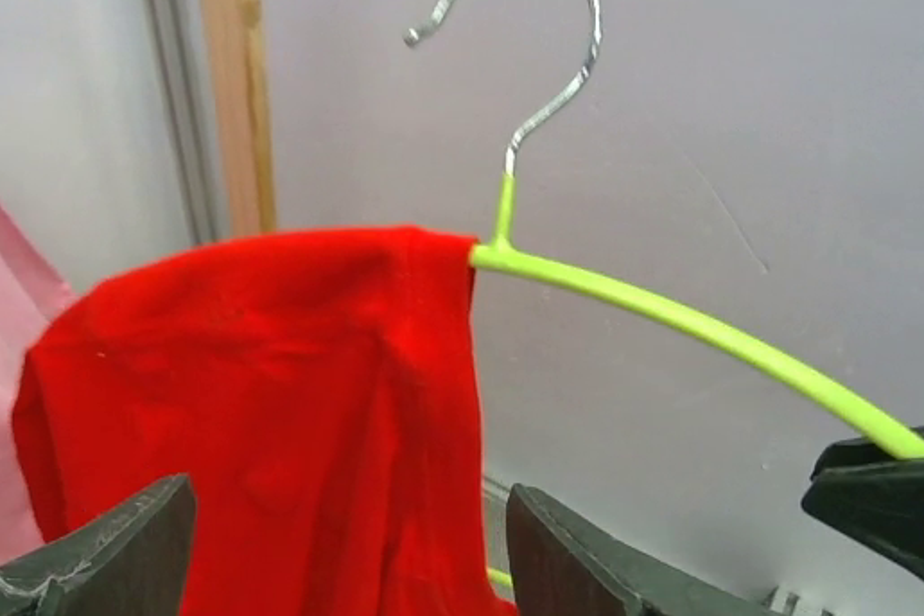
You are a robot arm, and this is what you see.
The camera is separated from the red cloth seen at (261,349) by 251 mm.
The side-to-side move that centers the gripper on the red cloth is 33 mm to the left.
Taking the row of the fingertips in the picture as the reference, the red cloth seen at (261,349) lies above it.
